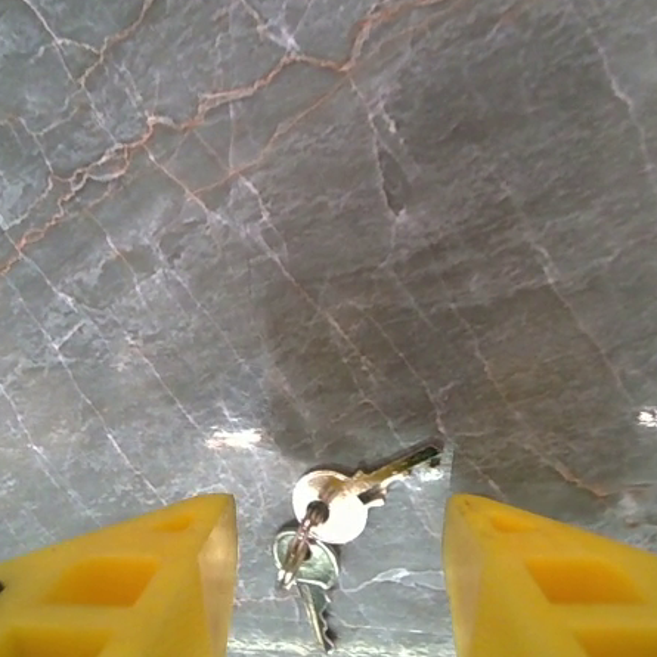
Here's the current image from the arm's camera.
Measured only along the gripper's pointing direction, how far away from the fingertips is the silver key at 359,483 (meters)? 0.010 m.
